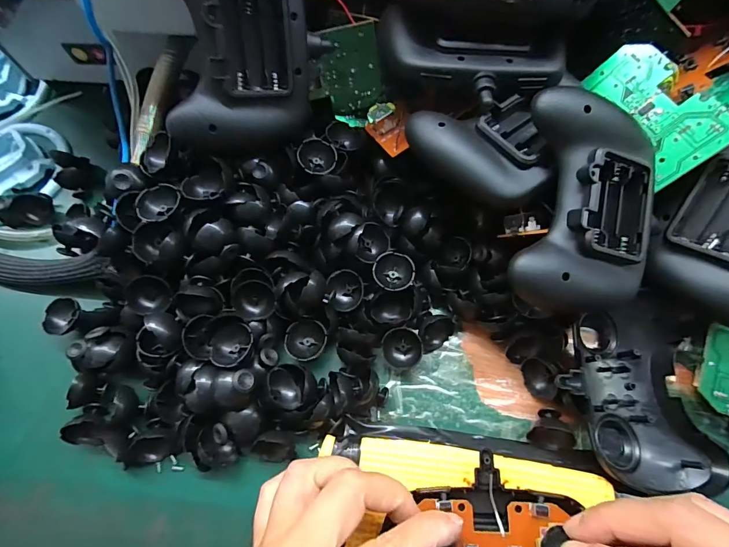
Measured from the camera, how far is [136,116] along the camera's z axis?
26.6cm

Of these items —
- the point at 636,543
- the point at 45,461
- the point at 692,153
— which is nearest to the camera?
the point at 636,543

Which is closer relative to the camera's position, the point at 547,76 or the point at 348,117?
the point at 547,76

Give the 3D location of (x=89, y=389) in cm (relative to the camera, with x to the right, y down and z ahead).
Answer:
(-17.6, 7.4, 24.9)

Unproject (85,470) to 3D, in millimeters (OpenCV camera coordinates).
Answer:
(-176, 124, 245)

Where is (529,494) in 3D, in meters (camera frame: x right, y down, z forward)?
(0.087, 0.116, 0.201)

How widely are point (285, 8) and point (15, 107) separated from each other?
12.49 inches

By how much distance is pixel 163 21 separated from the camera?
28.0 cm

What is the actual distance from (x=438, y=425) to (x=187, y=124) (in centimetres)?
24.5

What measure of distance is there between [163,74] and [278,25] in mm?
100

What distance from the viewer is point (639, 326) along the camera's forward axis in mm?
263

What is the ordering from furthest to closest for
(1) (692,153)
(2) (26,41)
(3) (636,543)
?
(2) (26,41) → (1) (692,153) → (3) (636,543)

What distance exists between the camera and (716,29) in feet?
0.849

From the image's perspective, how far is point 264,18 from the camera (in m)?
0.230

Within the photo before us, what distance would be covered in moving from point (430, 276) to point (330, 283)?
0.226 ft

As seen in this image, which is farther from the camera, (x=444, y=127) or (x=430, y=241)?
(x=430, y=241)

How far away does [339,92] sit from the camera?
11.25 inches

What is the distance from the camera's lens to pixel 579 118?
0.675 feet

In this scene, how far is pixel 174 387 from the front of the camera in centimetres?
23.9

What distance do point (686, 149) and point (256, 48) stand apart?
0.871ft

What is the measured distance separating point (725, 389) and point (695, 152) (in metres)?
0.147

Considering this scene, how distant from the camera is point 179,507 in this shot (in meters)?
0.234

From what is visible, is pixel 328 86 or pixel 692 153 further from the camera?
pixel 328 86
